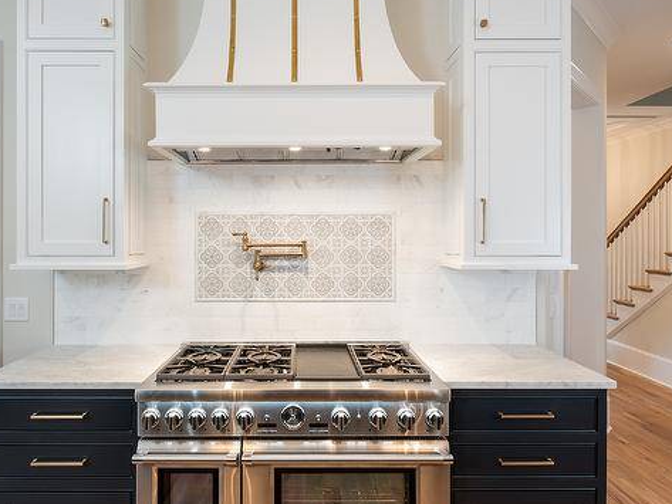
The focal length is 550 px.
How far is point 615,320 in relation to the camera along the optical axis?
6160 mm

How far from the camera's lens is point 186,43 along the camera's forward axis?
105 inches

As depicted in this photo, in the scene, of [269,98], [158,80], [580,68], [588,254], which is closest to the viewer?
[269,98]

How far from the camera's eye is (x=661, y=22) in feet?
12.2

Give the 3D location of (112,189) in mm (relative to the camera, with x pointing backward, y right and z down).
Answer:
(-2315, -962, -271)

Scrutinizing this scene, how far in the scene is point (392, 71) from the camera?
2.28 m

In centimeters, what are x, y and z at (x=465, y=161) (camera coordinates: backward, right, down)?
(-242, 56, -40)

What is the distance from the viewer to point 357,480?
6.80 ft

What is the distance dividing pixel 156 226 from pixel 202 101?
2.59 feet

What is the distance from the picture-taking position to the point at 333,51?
2.32m

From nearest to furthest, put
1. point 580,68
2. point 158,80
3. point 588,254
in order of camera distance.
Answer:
point 158,80
point 580,68
point 588,254

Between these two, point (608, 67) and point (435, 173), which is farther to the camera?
point (608, 67)

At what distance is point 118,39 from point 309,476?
1.94m

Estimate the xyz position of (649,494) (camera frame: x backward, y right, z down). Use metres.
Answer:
(-3.15, 1.70, 1.32)

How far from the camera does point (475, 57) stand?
240cm

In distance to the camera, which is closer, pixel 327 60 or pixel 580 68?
pixel 327 60

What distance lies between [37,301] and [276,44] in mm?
1686

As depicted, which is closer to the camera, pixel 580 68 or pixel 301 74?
pixel 301 74

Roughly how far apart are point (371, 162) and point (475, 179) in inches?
20.1

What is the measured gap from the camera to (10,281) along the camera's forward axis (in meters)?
2.62

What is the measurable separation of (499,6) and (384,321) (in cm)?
152

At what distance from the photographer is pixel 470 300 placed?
110 inches

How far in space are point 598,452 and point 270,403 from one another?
126 centimetres
